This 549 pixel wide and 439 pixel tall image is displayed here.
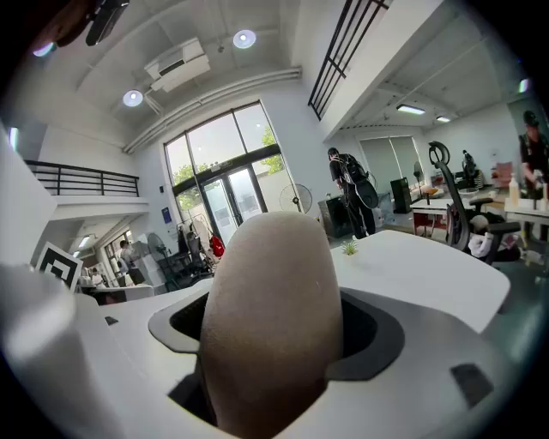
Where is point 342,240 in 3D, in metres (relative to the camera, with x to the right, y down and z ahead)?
(1.459, 0.350, 2.467)

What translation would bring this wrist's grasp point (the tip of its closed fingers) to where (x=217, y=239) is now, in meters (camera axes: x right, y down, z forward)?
(-1.464, 0.383, 3.239)

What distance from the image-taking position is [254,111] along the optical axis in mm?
3330

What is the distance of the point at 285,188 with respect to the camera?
3.363m

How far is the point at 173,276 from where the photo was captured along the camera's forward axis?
9.169ft

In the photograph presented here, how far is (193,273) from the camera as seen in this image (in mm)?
2605

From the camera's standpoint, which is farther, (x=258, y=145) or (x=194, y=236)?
(x=258, y=145)

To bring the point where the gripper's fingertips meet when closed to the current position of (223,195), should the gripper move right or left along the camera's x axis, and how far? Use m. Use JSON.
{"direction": "left", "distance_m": 1.407}

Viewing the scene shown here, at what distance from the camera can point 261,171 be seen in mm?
3526

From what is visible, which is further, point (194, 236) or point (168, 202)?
point (168, 202)

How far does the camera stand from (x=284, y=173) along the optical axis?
3522 mm

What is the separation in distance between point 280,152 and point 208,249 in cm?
334.1

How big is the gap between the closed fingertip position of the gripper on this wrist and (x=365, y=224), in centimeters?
235.8

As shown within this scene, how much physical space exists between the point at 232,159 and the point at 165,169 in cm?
225.1

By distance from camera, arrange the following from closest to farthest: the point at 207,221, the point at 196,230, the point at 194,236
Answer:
the point at 194,236 → the point at 196,230 → the point at 207,221

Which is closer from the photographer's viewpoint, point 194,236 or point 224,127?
point 194,236

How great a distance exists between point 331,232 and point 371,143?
10.972ft

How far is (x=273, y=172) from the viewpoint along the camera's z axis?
11.561ft

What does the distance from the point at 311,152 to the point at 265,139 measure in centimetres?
140.3

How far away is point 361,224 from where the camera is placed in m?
1.921

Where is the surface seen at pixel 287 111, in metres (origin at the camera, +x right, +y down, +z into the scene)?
(0.468, -3.306, 3.087)

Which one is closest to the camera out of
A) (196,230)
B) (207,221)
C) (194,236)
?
(194,236)

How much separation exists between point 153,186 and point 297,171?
14.403 ft

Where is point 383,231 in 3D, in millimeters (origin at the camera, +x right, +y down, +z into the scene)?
(588, 44, 556)

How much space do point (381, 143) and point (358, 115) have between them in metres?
1.584

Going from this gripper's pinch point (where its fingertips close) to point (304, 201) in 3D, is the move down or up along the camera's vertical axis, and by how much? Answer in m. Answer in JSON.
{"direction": "up", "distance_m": 0.604}

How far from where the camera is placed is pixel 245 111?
10.925ft
